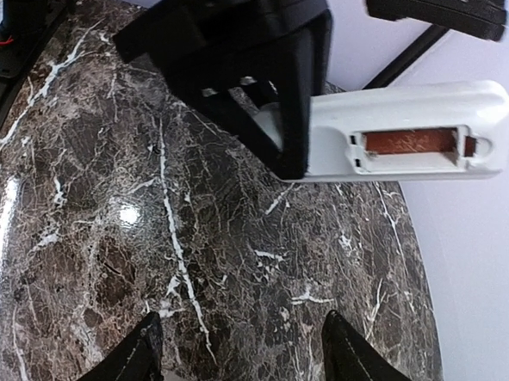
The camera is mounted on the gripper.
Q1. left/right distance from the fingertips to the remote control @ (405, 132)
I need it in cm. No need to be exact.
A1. right by 7 centimeters

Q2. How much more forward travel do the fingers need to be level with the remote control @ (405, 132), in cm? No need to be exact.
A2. 6 centimeters

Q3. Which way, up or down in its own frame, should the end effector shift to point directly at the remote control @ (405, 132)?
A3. up

